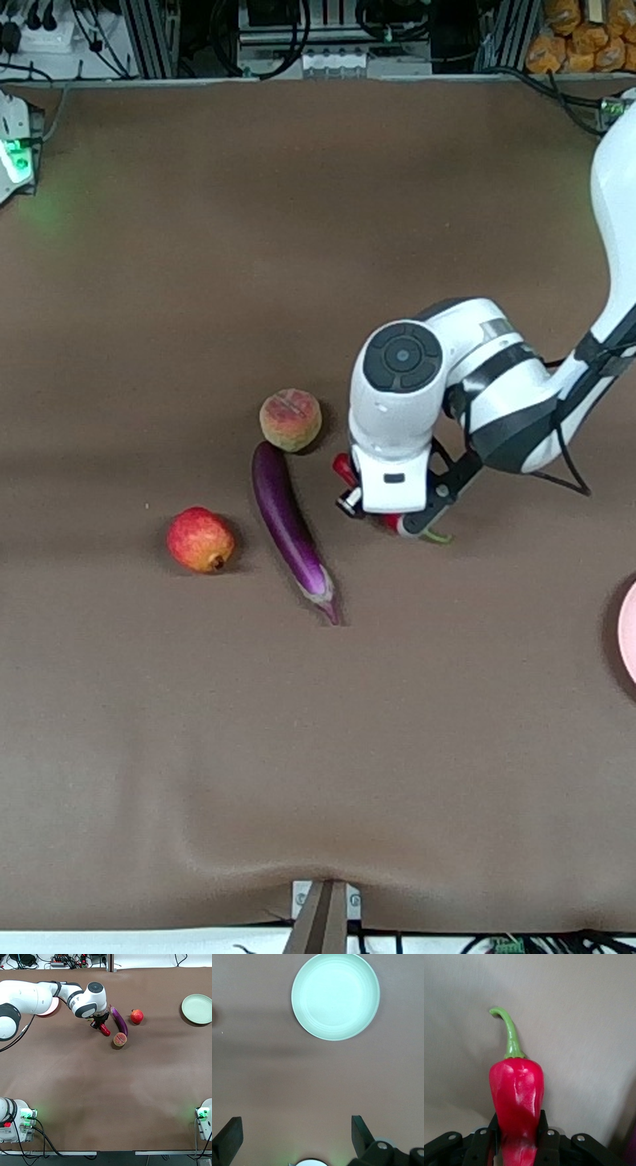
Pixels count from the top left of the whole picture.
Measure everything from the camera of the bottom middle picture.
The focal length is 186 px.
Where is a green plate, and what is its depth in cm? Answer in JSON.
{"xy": [336, 994], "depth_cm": 49.2}
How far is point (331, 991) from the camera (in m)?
0.49
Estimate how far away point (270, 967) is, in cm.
48.8
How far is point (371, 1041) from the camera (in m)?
0.53
